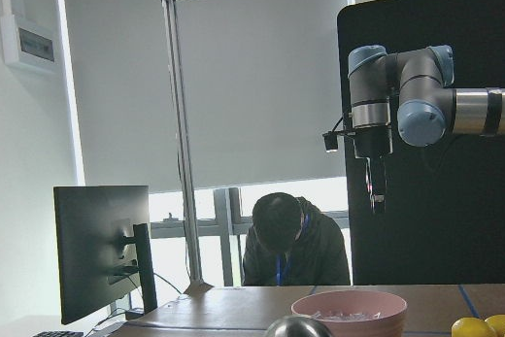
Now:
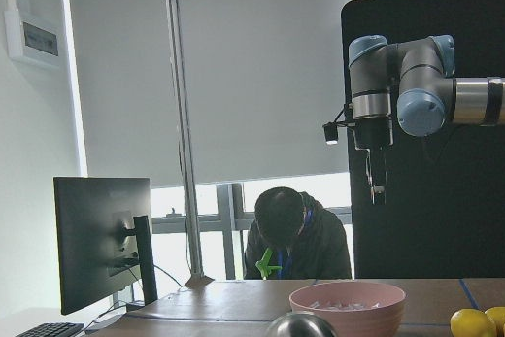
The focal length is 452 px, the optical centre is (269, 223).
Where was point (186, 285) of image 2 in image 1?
[186, 292]
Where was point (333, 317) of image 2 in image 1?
[334, 326]
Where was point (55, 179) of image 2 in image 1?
[55, 188]
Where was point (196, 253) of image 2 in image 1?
[195, 259]
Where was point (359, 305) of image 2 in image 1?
[361, 314]
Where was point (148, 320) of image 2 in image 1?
[148, 328]
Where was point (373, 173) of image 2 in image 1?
[373, 182]
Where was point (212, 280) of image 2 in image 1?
[211, 287]
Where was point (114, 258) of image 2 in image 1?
[113, 266]
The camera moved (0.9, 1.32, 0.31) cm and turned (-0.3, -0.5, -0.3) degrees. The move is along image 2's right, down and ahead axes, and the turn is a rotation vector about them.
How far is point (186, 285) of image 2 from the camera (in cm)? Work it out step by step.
Match in image 1: (186, 292)
Lens distortion: small
Without the rotation = (186, 292) rotated by (0.3, 0.5, 0.3) degrees = (190, 289)
Parallax in x = 190 − 186 = 4 px, too small to triangulate
Depth by eye ≈ 139.2 cm
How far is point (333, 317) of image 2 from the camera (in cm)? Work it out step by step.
Match in image 1: (334, 326)
Lens distortion: small
Without the rotation = (334, 326) rotated by (0.3, 0.5, 0.3) degrees = (337, 324)
Parallax in y = 324 − 317 = 7 px, too small to triangulate
Depth by eye ≈ 70.6 cm
